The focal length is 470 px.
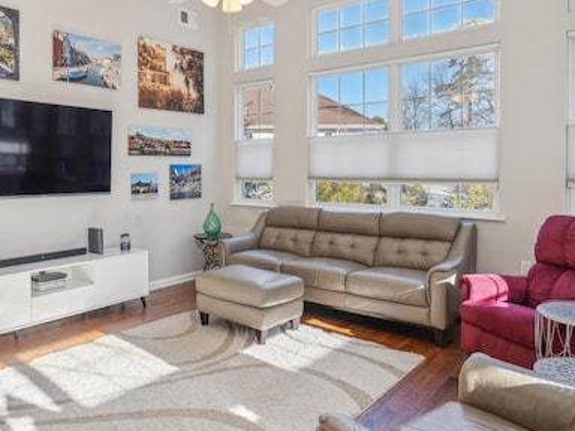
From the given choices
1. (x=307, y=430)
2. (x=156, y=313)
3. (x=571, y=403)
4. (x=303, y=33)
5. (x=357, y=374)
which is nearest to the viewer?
(x=571, y=403)

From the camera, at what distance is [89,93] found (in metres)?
4.46

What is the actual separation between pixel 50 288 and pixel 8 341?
52 cm

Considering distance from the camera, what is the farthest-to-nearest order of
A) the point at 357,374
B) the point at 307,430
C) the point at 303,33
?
the point at 303,33, the point at 357,374, the point at 307,430

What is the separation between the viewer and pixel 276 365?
335 centimetres

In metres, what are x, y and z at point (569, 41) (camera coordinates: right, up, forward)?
(2.24, 1.42, 4.13)

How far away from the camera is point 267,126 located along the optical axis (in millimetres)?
5814

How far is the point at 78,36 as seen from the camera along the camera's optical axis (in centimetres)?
429

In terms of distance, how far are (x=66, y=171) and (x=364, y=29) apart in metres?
3.44

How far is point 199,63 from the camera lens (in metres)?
5.71

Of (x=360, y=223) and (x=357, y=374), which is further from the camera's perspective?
(x=360, y=223)

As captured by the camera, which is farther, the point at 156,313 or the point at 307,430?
the point at 156,313

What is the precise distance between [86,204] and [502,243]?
391cm

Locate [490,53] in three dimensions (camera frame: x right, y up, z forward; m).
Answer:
(1.80, 1.48, 4.51)

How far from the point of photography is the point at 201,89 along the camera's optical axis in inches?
227

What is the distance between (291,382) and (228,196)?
3335 mm

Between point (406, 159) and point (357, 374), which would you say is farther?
point (406, 159)

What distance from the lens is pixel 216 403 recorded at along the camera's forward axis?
9.05ft

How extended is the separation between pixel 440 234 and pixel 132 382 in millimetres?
2961

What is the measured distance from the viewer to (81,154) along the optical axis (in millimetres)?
4303

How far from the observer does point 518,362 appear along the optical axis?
3.31 meters

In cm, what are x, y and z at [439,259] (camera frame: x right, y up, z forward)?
(131, -38, 442)

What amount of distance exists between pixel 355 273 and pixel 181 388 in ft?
6.37
